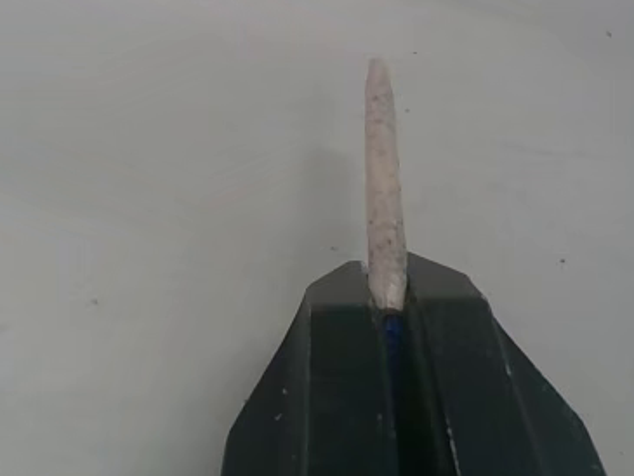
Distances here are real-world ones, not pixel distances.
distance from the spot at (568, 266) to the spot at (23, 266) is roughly 9.5 centimetres
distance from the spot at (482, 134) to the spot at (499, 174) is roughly 1.2 centimetres
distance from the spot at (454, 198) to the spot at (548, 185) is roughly 2.2 centimetres
